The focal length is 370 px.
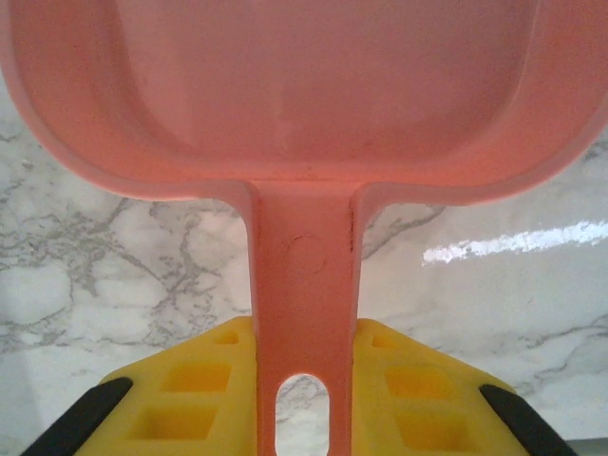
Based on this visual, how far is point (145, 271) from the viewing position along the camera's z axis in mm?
135

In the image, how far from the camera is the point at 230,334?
85 mm

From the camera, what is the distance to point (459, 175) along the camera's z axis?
104 millimetres

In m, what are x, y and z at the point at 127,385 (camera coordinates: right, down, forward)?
(-0.031, 0.028, 0.065)

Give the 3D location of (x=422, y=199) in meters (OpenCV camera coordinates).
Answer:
(0.026, -0.006, 0.081)

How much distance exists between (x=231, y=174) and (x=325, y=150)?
0.100 feet

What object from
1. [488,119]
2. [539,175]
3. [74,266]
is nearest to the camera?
[539,175]

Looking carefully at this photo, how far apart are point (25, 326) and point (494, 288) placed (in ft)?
0.59

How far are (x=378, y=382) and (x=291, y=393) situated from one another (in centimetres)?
8.6

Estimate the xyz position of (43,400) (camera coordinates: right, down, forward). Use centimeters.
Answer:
(-11.2, 7.5, 15.9)

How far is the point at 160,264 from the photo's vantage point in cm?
13.4

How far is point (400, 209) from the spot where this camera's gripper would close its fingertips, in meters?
0.05

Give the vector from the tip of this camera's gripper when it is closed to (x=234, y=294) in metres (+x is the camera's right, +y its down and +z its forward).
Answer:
(-0.026, -0.005, 0.039)

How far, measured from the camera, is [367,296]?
128 mm

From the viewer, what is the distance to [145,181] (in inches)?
3.31

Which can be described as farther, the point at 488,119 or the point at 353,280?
the point at 488,119

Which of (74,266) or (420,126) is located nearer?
(420,126)

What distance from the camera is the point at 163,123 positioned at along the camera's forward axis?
0.386 feet

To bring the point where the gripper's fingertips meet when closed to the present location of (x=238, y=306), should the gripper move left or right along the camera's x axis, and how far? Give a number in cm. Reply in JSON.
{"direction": "left", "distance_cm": 2.4}

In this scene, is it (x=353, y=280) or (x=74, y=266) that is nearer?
(x=353, y=280)

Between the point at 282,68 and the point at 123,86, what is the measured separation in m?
0.05

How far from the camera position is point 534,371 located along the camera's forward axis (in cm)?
12.8

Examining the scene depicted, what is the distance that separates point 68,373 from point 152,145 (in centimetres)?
10.7

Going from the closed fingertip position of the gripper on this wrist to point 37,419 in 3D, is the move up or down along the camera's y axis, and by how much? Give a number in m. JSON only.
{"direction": "down", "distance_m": 0.056}

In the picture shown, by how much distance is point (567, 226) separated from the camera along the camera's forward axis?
0.11m

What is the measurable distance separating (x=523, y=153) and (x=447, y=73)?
35 mm

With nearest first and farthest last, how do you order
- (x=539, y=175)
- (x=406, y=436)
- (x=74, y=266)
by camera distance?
(x=406, y=436) → (x=539, y=175) → (x=74, y=266)
